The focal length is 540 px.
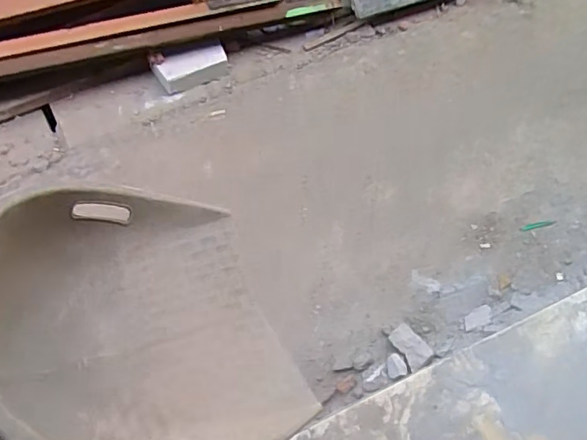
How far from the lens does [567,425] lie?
111.0cm

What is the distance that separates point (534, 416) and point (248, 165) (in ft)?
3.450

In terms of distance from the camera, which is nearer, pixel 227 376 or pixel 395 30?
pixel 227 376

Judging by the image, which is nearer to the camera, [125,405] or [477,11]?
[125,405]

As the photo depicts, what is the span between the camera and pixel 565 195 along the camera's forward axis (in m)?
1.657

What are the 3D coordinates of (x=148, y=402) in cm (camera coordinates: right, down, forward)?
(-18.2, 22.9, 67.1)

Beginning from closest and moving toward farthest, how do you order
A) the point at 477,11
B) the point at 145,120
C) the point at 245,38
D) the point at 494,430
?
1. the point at 494,430
2. the point at 145,120
3. the point at 245,38
4. the point at 477,11

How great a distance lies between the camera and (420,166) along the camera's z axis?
1736mm

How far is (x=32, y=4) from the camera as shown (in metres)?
1.676

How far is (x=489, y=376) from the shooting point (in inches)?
46.59

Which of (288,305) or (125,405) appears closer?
(125,405)

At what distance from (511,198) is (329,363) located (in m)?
0.767

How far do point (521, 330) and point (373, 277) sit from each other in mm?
413

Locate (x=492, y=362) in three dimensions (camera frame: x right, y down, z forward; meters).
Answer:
(0.448, 0.320, 1.204)

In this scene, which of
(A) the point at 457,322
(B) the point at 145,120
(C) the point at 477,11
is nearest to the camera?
(A) the point at 457,322

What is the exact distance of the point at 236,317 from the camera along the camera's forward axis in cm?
78.7

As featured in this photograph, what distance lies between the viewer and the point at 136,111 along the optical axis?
6.177ft

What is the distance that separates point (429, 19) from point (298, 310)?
1.454 metres

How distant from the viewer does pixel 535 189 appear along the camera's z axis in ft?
5.445

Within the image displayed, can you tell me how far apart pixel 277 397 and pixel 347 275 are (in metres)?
0.837

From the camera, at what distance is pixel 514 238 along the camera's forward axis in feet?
5.169

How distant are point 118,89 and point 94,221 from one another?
131.3 centimetres

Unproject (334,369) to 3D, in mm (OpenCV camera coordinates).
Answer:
(106, 384, 1377)
